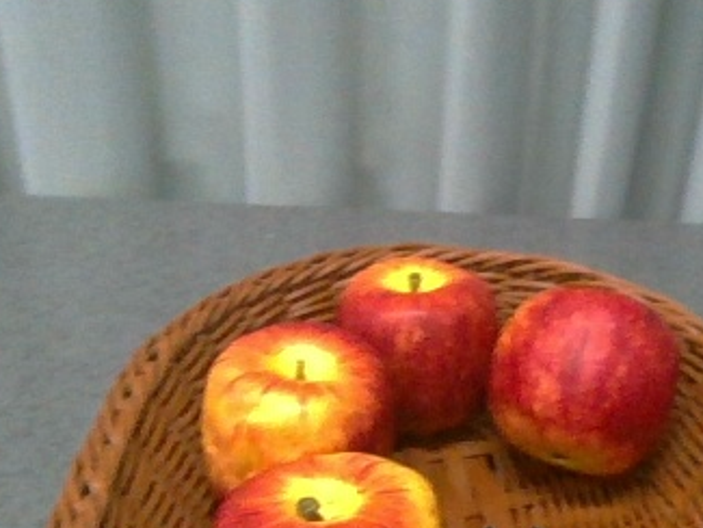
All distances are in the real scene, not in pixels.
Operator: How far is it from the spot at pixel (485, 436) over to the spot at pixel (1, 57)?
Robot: Approx. 48.2cm.
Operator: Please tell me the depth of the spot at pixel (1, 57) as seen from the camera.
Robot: Approx. 65.9cm.
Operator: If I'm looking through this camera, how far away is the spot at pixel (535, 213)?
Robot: Approx. 66.9cm.
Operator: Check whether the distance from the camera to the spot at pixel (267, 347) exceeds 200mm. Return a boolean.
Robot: True
